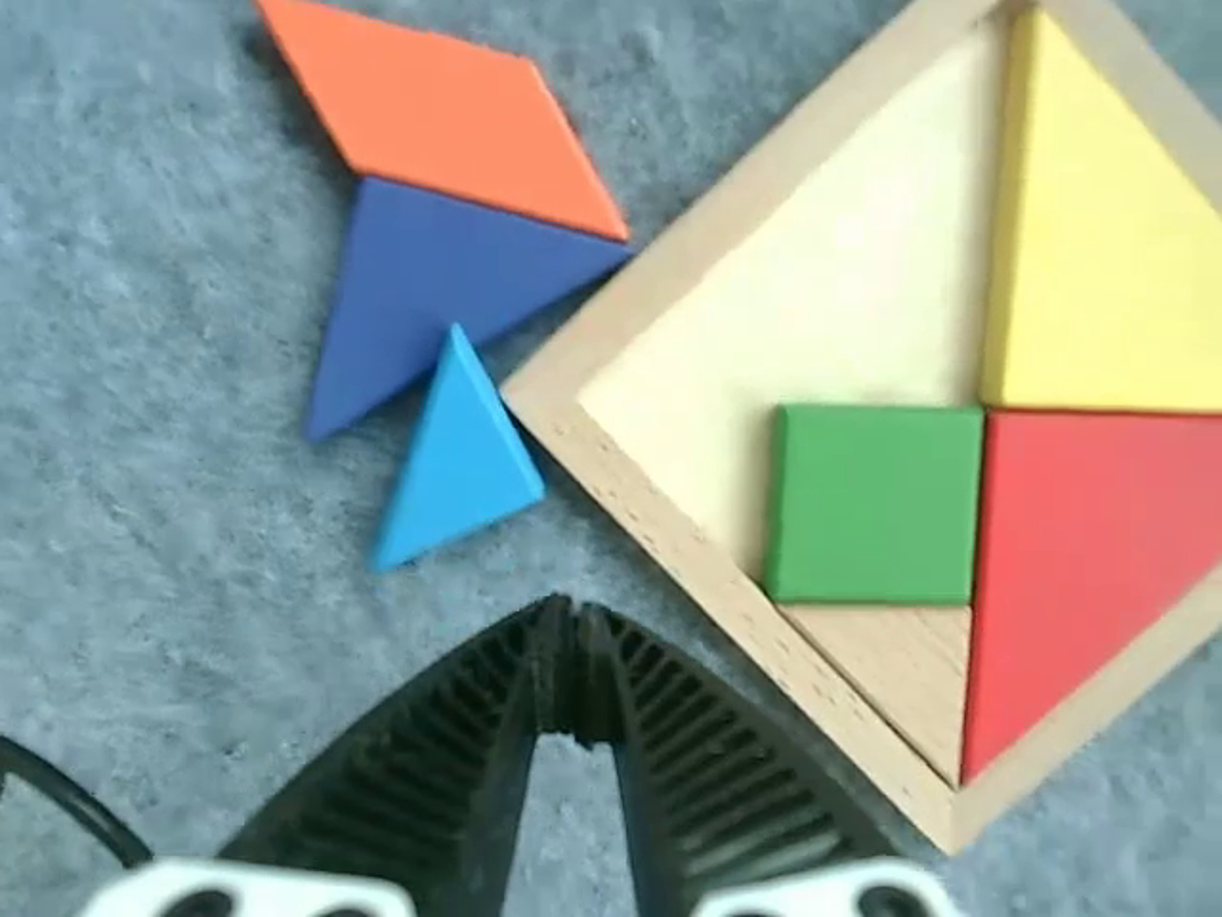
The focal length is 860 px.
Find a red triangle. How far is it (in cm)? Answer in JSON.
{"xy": [1089, 575], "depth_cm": 15.2}
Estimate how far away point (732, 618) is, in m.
0.154
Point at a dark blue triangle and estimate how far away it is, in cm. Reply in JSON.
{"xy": [430, 287], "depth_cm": 14.7}
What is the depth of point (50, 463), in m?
0.156
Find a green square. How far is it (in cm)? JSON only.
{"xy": [877, 501], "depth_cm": 15.0}
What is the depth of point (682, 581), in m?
0.153
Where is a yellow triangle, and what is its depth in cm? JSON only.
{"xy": [1108, 230], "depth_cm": 14.7}
